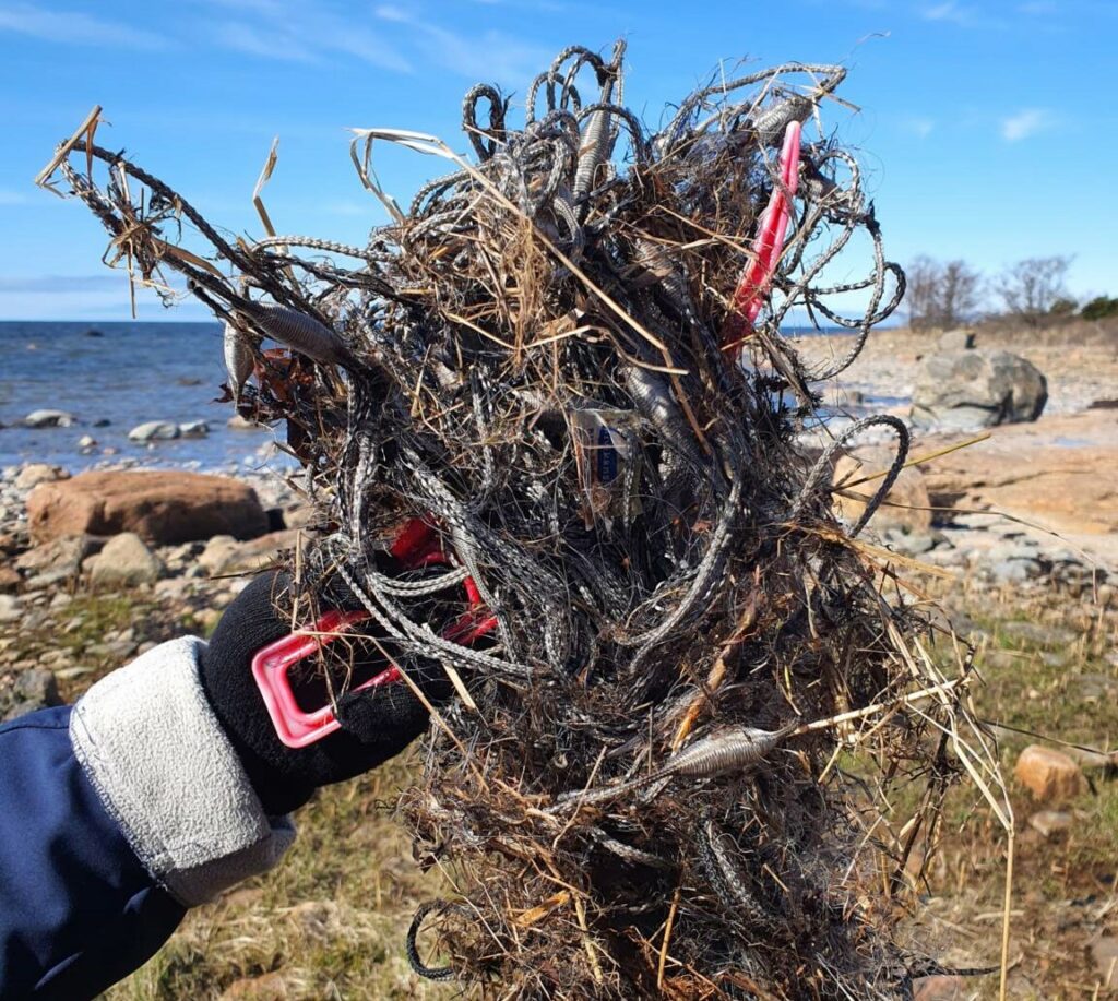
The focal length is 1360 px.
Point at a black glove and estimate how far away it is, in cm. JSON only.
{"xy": [356, 712], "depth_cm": 68.1}
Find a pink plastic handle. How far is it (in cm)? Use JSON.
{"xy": [337, 623], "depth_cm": 67.5}
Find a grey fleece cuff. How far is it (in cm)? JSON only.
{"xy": [174, 776], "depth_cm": 67.8}
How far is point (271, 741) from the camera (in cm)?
69.7
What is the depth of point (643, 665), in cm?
63.6
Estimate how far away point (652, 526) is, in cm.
66.2
